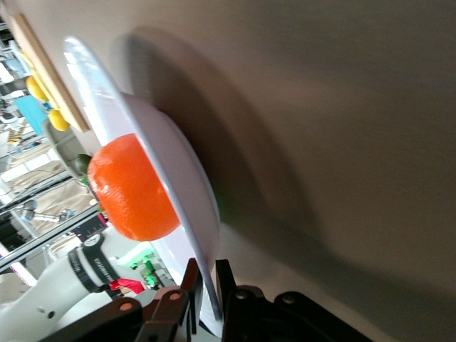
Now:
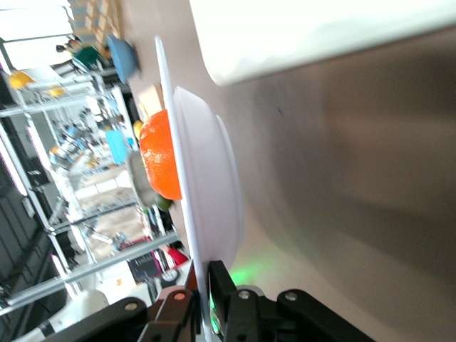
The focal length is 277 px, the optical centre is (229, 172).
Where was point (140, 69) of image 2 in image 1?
[2, 1]
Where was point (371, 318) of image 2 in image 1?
[241, 240]
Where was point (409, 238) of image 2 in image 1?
[236, 125]
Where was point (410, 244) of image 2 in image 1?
[239, 133]
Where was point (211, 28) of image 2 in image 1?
out of view
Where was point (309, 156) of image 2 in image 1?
[134, 47]
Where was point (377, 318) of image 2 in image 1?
[245, 240]
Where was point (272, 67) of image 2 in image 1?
out of view
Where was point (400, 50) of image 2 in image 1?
out of view
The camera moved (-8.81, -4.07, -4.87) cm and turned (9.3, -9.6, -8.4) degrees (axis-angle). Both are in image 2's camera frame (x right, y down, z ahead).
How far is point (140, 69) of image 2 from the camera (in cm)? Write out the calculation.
Same point in image 1: (2, 1)
Lens distortion: small
Corrected for the turn = (2, 1) rotated by (-9.3, 9.6, 8.4) degrees = (104, 49)
Shift in x = 104 - 140 = -36 px
Pixels from centre = 104 - 229 = -125 px
Depth = (focal length * move right - pixels from centre * move ahead) / shift = (277 * (-8.81) - (-125) * (-4.87)) / (-36) = (-2440.37 - 608.75) / (-36) = -3049.12 / (-36) = 84.7 cm
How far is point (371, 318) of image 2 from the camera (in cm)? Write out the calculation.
Same point in image 1: (241, 240)
Lens distortion: small
Corrected for the turn = (241, 240) rotated by (-9.3, 9.6, 8.4) degrees = (276, 297)
Shift in x = 276 - 371 = -95 px
Pixels from centre = 276 - 229 = 47 px
Depth = (focal length * move right - pixels from centre * move ahead) / shift = (277 * (-8.81) - 47 * (-4.87)) / (-95) = (-2440.37 - (-228.89)) / (-95) = -2211.48 / (-95) = 23.3 cm
